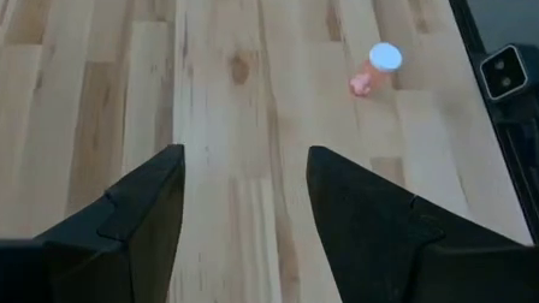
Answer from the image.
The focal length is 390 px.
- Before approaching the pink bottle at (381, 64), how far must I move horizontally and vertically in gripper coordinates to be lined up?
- 131 millimetres to the right, 33 millimetres down.
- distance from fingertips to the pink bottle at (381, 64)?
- 266 millimetres.
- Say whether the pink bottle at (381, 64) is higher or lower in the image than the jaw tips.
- Higher.
